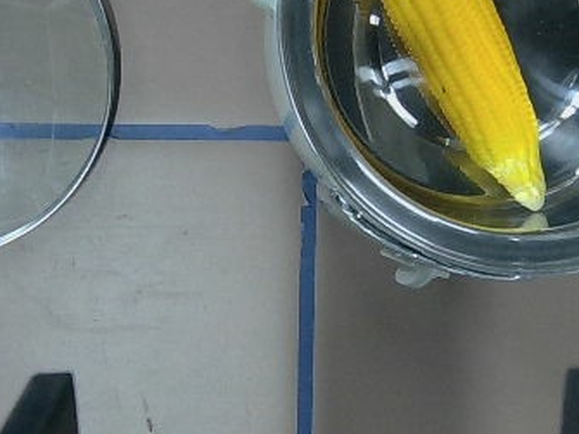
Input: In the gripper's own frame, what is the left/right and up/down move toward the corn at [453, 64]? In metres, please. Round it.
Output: You'd move 0.08 m right and 0.05 m up.
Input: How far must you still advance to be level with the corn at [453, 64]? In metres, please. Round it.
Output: Roughly 0.27 m ahead of the tips.
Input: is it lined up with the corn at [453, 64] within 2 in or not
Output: nope
